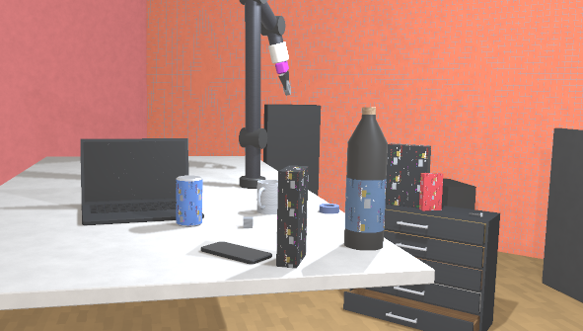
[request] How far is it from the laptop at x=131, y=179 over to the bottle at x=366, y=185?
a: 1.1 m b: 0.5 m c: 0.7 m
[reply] c: 0.7 m
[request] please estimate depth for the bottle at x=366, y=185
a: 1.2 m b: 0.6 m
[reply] a: 1.2 m
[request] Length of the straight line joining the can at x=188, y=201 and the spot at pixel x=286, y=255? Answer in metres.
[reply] 0.4 m.
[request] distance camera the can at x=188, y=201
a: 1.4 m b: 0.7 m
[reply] a: 1.4 m
